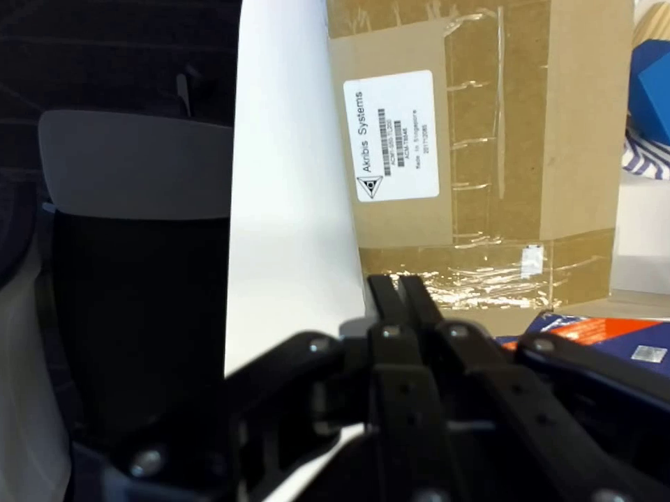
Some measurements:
Judging by eye, the surface at (43, 328) is 80 cm from the camera.
The front-to-back separation from the surface at (533, 338) back to the surface at (527, 308) is 23 cm.
Between the surface at (7, 177) and the surface at (476, 368), the one lying at greater depth is the surface at (7, 177).
